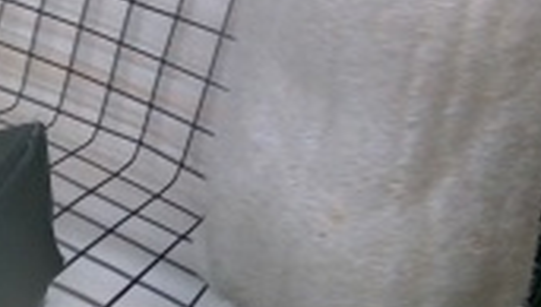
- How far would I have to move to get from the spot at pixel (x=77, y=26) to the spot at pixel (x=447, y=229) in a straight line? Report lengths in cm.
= 12.2
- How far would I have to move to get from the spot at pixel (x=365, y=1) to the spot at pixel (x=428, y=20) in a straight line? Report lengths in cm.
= 1.0
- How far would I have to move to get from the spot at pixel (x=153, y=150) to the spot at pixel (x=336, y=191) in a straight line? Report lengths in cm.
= 8.7
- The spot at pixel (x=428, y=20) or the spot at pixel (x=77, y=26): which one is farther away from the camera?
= spot at pixel (x=77, y=26)
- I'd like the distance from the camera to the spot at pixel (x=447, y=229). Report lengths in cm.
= 11.4
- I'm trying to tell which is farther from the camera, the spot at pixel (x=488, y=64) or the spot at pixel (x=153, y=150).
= spot at pixel (x=153, y=150)
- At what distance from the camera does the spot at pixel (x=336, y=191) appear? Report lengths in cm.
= 11.5
